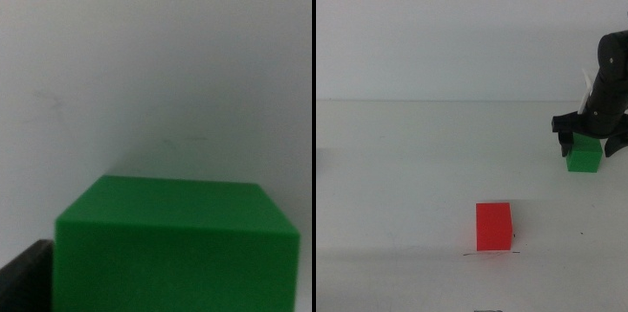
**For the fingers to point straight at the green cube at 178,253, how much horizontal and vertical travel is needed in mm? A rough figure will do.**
left by 4 mm; up by 23 mm

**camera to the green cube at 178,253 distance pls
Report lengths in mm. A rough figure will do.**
88 mm

